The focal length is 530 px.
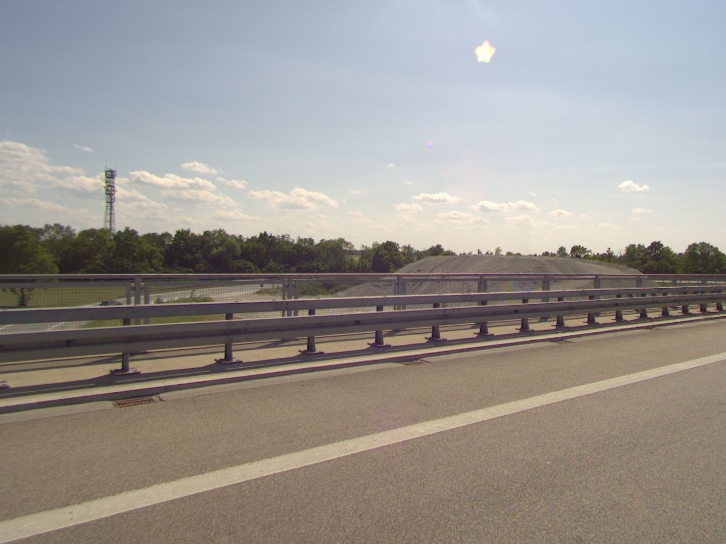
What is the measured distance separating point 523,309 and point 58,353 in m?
8.34

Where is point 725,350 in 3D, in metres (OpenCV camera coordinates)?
(6.48, 1.35, 9.11)

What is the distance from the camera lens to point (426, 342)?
9.48 metres

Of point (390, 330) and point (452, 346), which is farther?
point (390, 330)

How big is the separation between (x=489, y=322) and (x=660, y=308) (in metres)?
8.20

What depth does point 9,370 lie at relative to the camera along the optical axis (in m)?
6.68

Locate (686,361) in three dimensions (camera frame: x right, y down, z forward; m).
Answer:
(5.14, 1.36, 8.12)

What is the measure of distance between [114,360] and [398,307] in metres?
5.18

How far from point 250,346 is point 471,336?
4221 millimetres

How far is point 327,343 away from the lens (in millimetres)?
8983

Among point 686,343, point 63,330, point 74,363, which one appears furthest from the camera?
point 686,343

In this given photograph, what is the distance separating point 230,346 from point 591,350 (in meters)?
6.17

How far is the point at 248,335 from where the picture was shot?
739 centimetres

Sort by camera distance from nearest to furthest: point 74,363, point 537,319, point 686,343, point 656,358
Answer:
point 74,363 < point 656,358 < point 686,343 < point 537,319

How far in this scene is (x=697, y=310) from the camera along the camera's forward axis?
1640 centimetres

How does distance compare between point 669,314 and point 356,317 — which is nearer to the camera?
point 356,317

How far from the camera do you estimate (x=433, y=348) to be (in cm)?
889

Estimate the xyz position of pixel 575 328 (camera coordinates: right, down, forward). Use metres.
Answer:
(4.85, 1.22, 11.74)

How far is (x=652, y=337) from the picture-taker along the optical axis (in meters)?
10.8

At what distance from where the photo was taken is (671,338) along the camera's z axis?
10699 millimetres

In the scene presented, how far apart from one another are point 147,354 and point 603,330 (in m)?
9.37

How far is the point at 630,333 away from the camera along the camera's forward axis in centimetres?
1168

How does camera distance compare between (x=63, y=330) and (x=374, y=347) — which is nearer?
(x=63, y=330)
